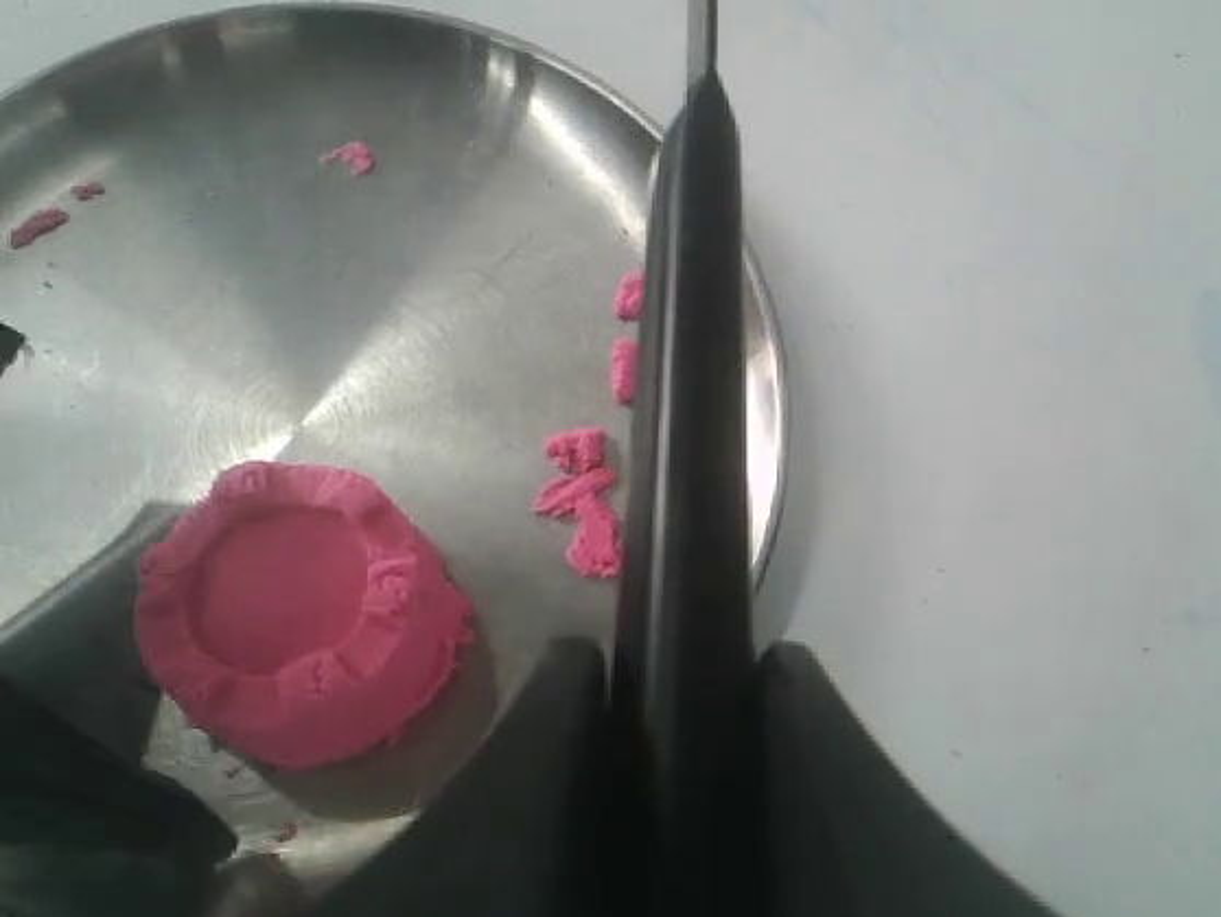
Prompt: To group a napkin with the pink dough, which side of the photo, right or left, should it be placed on?
Response: Left

Prompt: Does the pink dough appear somewhere other than right of the photo's centre?
Response: Yes

